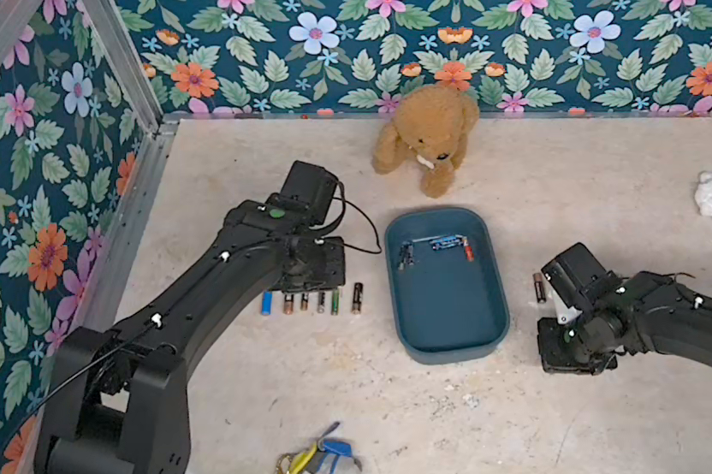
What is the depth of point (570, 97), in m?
1.238
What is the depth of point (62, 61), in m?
0.990
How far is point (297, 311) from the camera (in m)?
0.971
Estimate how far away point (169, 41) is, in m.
1.132
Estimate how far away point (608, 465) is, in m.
0.830
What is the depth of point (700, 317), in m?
0.587
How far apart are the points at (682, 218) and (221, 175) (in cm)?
82.3
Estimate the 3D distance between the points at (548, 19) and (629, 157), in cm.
29.9
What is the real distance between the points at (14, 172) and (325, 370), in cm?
52.1
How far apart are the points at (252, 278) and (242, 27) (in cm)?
65.2
